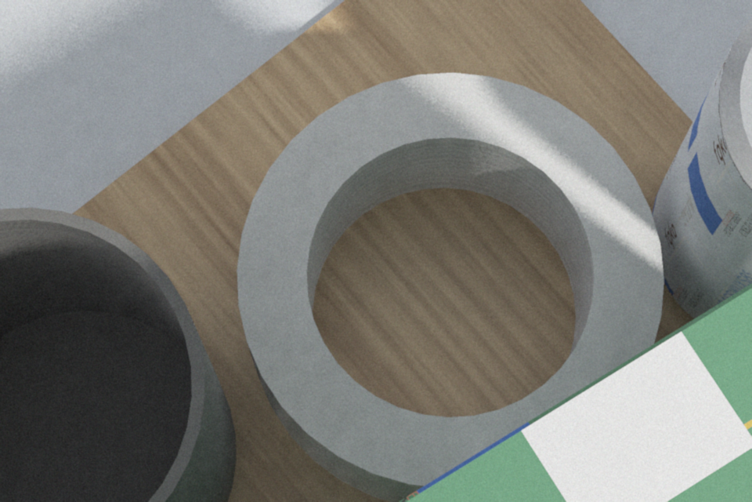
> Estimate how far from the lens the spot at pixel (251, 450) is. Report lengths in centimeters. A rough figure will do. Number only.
54
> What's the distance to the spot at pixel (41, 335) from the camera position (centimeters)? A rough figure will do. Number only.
54
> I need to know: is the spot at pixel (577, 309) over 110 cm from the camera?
No
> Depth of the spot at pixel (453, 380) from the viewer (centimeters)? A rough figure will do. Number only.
54
